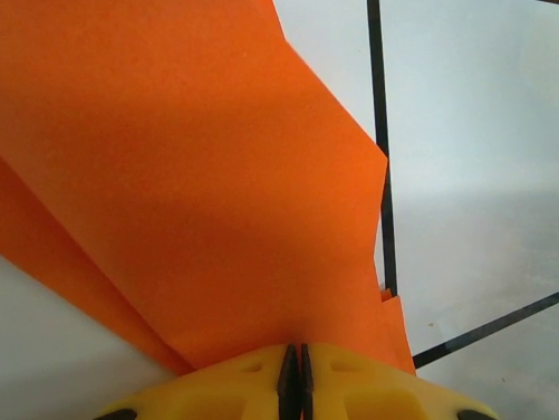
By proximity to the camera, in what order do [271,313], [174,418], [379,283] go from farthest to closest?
1. [379,283]
2. [271,313]
3. [174,418]

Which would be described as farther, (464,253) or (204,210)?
(464,253)

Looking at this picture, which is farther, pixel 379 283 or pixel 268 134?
pixel 379 283

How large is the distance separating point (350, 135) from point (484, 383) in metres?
0.090

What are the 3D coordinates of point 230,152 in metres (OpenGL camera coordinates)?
(-0.009, 0.010, -0.078)

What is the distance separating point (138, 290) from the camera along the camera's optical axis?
0.243 ft

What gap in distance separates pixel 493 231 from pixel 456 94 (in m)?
0.042

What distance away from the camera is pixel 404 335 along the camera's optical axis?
0.110 m

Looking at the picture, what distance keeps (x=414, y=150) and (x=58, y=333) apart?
0.087 m

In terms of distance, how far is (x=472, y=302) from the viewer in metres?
0.126

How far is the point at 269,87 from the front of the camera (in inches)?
3.21

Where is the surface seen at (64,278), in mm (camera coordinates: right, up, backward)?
(-34, -11, -70)

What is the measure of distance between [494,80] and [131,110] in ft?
0.343

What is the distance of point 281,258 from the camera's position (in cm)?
8.6

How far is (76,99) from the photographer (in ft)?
0.213

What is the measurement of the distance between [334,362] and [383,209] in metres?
0.041

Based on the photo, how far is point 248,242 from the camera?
0.082 m

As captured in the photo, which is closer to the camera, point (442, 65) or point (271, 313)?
point (271, 313)

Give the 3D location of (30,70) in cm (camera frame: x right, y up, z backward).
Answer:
(-3.5, 1.9, -6.2)

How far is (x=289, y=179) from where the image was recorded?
0.085 metres

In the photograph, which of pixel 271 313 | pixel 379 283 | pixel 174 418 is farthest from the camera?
pixel 379 283

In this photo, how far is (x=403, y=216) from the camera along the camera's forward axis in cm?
11.0

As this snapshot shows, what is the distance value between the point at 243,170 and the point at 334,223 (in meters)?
0.024
